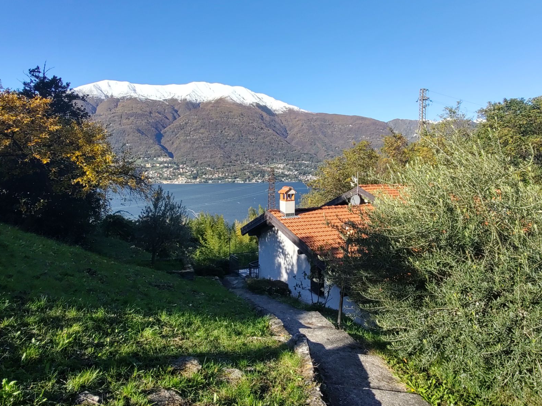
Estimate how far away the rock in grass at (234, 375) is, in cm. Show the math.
Endpoints: (222, 373), (244, 374)
True size ≈ 29.5 cm
Size in the image = √((244 − 222)² + (374 − 373)²) = 22 px
Focal length ≈ 340 px
Depth = focal length × true size / size in the image = 340 × 29.5 / 22 = 455.9 cm
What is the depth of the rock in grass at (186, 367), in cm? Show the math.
Endpoints: (172, 366), (201, 366)
True size ≈ 40.0 cm
Size in the image = 201 − 172 = 29 px
Depth = focal length × true size / size in the image = 340 × 40.0 / 29 = 469.0 cm
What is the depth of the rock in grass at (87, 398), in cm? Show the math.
Endpoints: (76, 397), (102, 398)
True size ≈ 27.0 cm
Size in the image = √((102 − 76)² + (398 − 397)²) = 26 px
Depth = focal length × true size / size in the image = 340 × 27.0 / 26 = 353.1 cm
